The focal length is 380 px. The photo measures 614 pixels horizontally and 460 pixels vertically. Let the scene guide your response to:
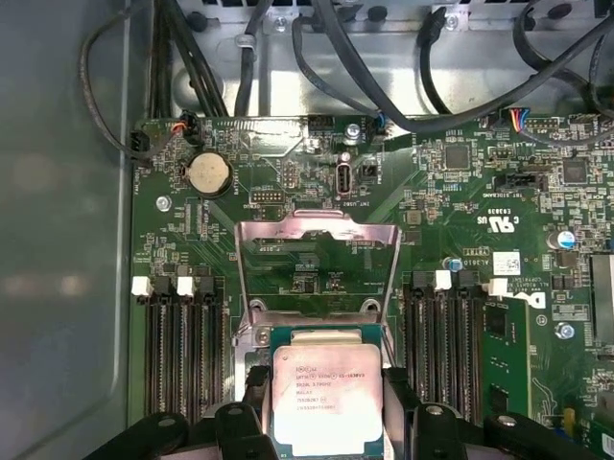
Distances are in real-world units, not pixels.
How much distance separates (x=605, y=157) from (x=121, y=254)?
9.57 inches

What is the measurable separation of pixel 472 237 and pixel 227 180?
12.2 centimetres

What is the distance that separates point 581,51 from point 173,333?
0.232m

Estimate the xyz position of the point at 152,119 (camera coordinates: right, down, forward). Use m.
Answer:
(-0.078, -0.059, 0.193)

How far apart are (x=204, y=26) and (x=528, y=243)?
0.681 ft

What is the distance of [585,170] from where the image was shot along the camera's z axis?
0.186m

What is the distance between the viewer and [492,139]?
7.45 inches

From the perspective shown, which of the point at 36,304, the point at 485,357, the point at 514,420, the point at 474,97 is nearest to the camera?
the point at 514,420

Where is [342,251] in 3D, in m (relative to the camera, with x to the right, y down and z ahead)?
(0.018, 0.008, 0.186)

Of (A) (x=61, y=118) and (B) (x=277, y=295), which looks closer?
(A) (x=61, y=118)

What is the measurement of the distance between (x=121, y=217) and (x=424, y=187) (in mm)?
149

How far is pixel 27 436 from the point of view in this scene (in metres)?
0.123

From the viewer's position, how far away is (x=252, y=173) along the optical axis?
190 mm

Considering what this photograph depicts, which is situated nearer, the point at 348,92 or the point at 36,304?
the point at 36,304

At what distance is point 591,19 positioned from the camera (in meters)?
0.206

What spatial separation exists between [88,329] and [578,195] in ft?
0.769

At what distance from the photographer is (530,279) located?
184mm

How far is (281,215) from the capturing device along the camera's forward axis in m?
0.187

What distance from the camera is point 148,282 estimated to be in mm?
171

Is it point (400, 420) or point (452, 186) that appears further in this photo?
point (452, 186)

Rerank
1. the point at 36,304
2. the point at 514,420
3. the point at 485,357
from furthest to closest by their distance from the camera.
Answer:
the point at 485,357
the point at 36,304
the point at 514,420

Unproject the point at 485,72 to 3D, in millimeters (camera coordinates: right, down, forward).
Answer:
(99, -88, 205)

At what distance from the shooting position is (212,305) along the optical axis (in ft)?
0.597
